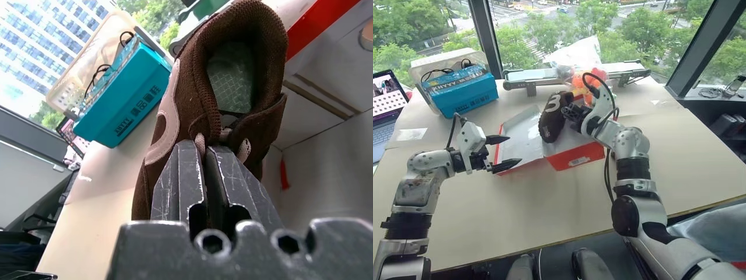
Depth-wise, how much farther is the brown shoe @ (198,105) than the surface at (192,181)?
[A] 0.5 inches
[B] 1.4 inches
[C] 0.7 inches
[D] 0.9 inches
B
Estimate the distance that separates the brown shoe @ (198,105) and the surface at (312,139).
[A] 11.7 inches
[B] 5.8 inches
[C] 23.6 inches
B
Is distance camera to the surface at (324,263) smaller than 3 inches?
[A] Yes
[B] No
A
If you stretched a string from the surface at (332,77) straight to the surface at (54,89), how long would it be?
[A] 103.3 inches
[B] 50.5 inches
[C] 211.4 inches
[D] 24.7 inches
D
At what distance from the camera does the surface at (179,133) appear?
[A] 1.0 inches
[B] 4.3 inches
[C] 0.5 inches
[D] 2.1 inches
B
Say whether the surface at (54,89) sits closer to the lens than the surface at (312,139) does.
[A] Yes
[B] No
B
